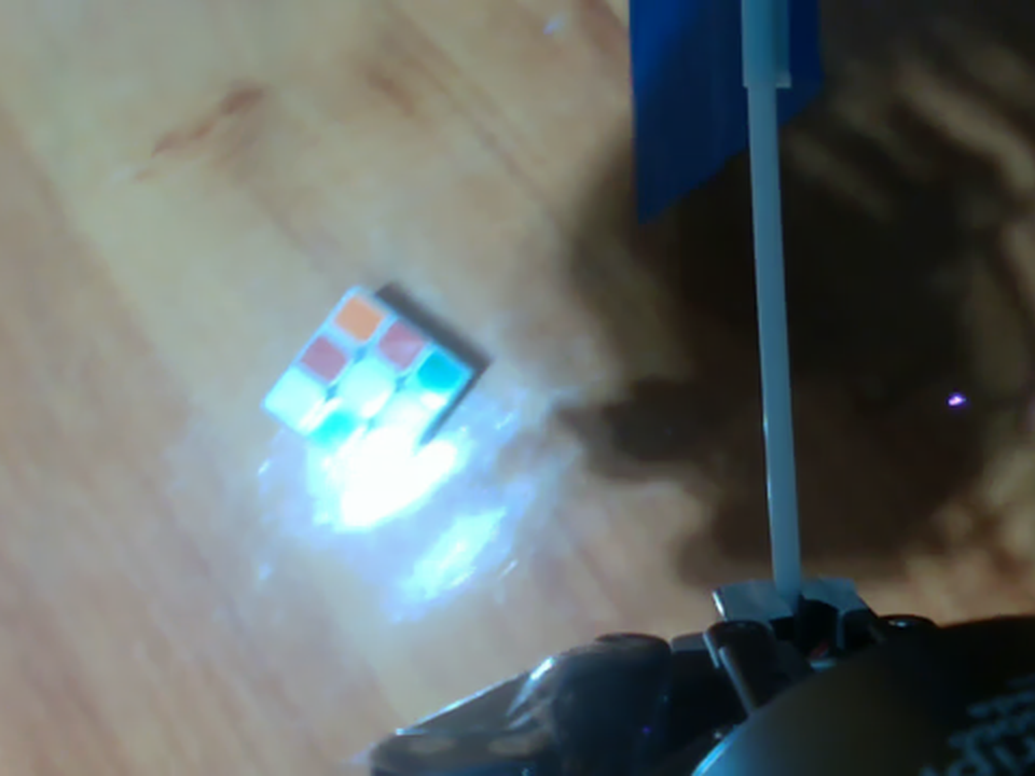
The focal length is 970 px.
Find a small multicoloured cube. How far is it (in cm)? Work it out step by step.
Pixel: (376, 376)
Endpoints: (327, 444), (417, 325)
Apparent size = sqrt((417 - 327)^2 + (444 - 325)^2) = 149 px
Actual size: about 5.6 cm
Distance from the camera = focal length * actual size / apparent size = 970 * 5.6 / 149 = 36.5 cm
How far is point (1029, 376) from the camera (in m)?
0.452
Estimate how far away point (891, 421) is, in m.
0.445
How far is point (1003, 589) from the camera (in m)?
0.452
